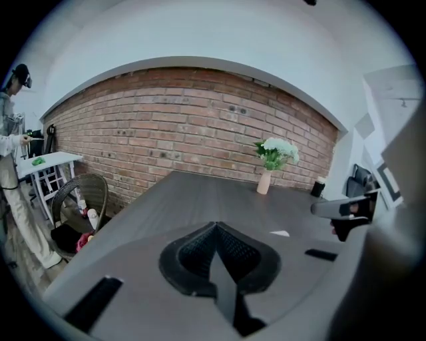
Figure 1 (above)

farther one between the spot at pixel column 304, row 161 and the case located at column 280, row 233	spot at pixel column 304, row 161
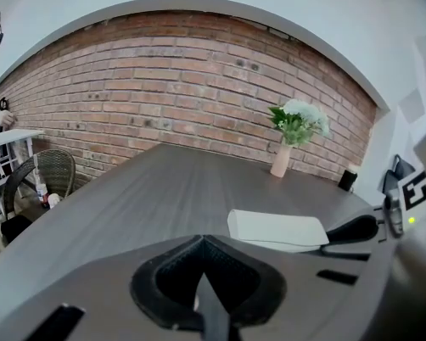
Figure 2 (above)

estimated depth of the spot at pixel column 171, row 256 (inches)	2.7
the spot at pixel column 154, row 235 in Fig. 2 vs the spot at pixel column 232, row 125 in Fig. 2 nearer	spot at pixel column 154, row 235 in Fig. 2
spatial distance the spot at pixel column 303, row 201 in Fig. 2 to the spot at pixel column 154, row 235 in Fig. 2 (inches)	15.0
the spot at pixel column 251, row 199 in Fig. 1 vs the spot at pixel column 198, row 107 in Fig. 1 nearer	spot at pixel column 251, row 199 in Fig. 1
